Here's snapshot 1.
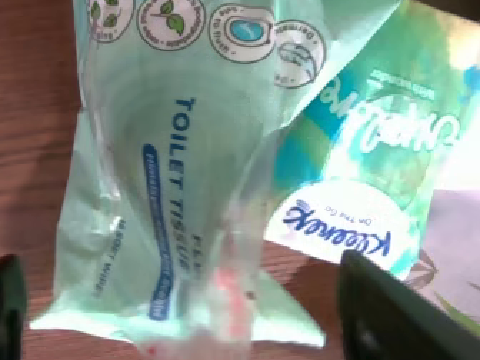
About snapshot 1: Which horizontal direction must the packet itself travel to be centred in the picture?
Left
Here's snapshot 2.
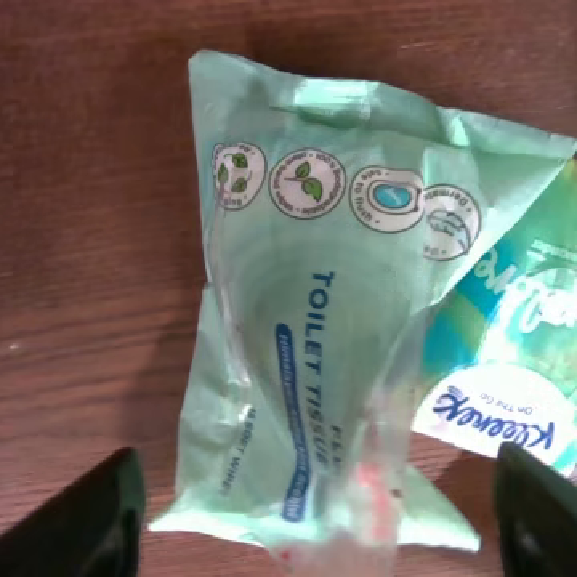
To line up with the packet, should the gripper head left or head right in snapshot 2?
Right
